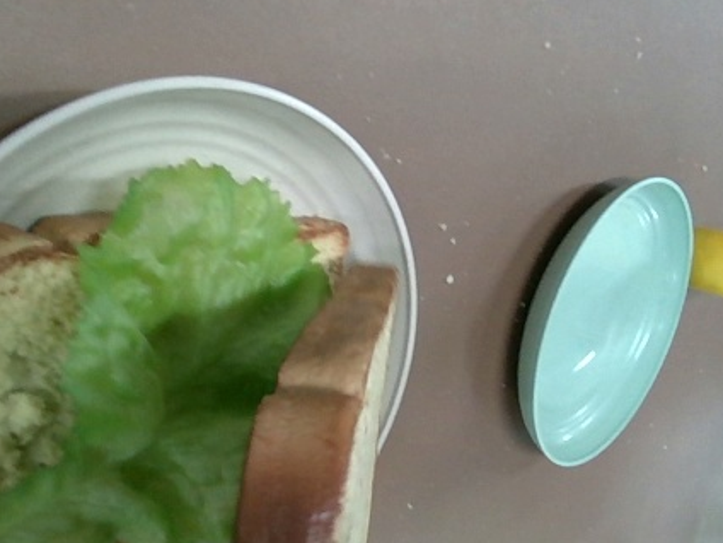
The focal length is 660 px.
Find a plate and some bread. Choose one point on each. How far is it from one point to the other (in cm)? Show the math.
Plate: pixel (609, 301), depth: about 46.2 cm
Bread: pixel (306, 497), depth: about 11.4 cm
Difference across the image: about 19.2 cm
Depth difference = 46.2 - 11.4 = 34.8 cm
Distance = sqrt(difference across the image^2 + depth difference^2) = sqrt(19.2^2 + 34.8^2) = 39.7 cm
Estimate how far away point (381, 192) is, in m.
0.250
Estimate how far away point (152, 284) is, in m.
0.187
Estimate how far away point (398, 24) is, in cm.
26.3
